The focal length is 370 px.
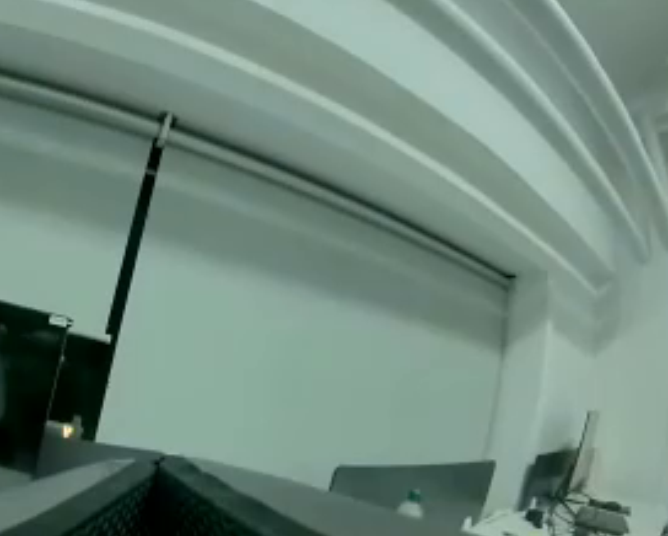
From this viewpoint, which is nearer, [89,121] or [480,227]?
[89,121]

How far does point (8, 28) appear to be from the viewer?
1.708 ft

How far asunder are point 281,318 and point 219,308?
19.9 centimetres

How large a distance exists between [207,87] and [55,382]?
74.3cm

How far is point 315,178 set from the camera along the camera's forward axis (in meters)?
1.23

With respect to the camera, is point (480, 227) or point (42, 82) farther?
point (480, 227)

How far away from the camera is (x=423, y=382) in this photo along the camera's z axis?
59.01 inches

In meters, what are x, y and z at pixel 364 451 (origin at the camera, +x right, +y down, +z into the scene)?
(0.138, 0.616, 1.273)

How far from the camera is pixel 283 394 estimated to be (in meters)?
1.08

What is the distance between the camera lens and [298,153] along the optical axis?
3.594 feet

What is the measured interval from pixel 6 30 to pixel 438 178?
4.334ft

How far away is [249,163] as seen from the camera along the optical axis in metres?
1.06

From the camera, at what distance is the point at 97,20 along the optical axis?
64.8cm

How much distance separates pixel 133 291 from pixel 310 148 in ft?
2.06

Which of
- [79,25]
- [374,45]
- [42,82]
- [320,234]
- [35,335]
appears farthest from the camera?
[320,234]

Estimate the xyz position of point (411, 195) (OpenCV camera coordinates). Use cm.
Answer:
(25.6, -23.2, 129.9)

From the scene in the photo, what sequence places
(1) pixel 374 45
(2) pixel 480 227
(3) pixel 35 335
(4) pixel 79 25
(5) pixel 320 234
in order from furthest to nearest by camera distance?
1. (2) pixel 480 227
2. (5) pixel 320 234
3. (1) pixel 374 45
4. (4) pixel 79 25
5. (3) pixel 35 335

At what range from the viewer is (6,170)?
642mm

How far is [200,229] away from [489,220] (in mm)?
1106

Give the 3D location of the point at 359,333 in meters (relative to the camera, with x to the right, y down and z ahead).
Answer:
(0.090, 0.214, 1.298)

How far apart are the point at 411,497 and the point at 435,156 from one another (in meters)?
1.06

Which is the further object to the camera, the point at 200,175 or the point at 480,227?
the point at 480,227

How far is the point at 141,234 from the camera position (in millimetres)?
858
